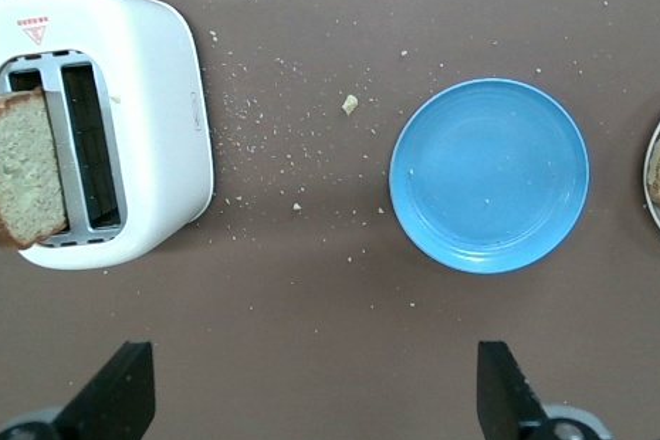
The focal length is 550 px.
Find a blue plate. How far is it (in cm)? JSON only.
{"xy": [487, 175], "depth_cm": 56.3}
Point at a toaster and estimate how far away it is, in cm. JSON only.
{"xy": [110, 54], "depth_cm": 40.6}
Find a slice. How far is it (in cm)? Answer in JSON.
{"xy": [9, 178], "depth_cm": 37.1}
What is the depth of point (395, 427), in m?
0.612
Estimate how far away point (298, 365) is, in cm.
60.6
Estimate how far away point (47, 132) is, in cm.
41.5
